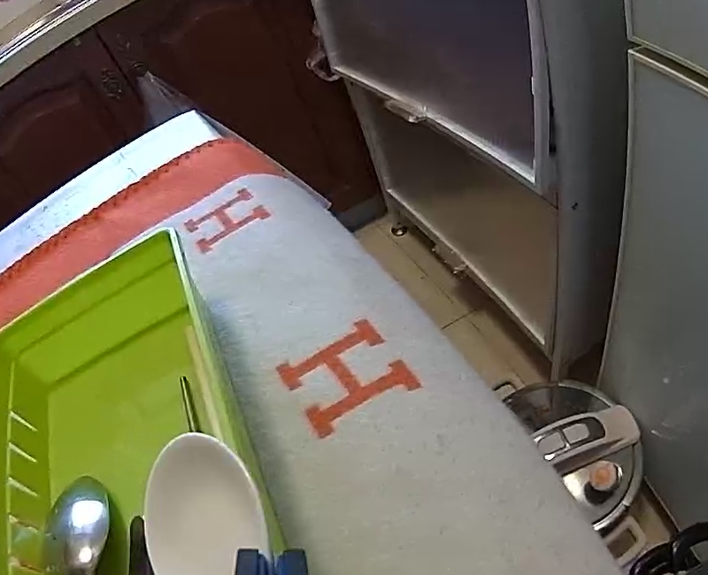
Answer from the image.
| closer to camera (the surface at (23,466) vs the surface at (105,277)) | the surface at (23,466) |
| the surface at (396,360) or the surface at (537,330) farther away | the surface at (537,330) |
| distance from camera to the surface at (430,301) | 43.0 inches |
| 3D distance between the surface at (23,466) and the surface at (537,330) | 30.5 inches |
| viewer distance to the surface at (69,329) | 10.1 inches |
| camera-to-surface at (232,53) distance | 37.4 inches |
